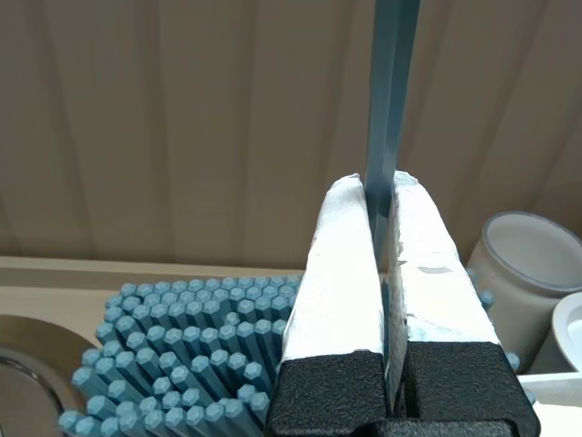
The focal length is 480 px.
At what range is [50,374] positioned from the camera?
446mm

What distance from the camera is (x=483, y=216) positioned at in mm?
509

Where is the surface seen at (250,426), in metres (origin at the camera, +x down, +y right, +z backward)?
(0.085, -0.016, -0.198)

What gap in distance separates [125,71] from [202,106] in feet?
0.21

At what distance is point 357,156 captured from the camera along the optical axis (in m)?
0.46

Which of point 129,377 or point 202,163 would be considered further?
point 202,163

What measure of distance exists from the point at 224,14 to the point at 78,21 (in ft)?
0.36

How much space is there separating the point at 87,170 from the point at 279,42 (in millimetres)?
217

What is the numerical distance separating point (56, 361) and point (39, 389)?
0.093ft

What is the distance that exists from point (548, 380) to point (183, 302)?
0.24 metres

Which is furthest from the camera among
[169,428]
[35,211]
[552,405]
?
[35,211]

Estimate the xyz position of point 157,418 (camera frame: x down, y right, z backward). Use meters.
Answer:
(0.077, -0.051, -0.189)

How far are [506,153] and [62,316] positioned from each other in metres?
0.48

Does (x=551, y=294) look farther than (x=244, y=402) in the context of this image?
Yes

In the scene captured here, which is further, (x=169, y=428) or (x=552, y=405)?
(x=552, y=405)

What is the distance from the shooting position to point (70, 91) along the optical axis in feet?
1.35

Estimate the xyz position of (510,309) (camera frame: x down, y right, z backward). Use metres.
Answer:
(0.084, 0.201, -0.426)

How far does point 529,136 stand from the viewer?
44.5cm

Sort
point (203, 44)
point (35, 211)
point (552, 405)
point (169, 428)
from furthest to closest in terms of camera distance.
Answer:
1. point (35, 211)
2. point (203, 44)
3. point (552, 405)
4. point (169, 428)

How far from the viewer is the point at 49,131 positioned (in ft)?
1.43

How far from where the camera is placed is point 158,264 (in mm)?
540

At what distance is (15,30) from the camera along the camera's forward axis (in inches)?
14.99

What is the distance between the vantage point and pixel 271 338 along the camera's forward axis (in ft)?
0.70
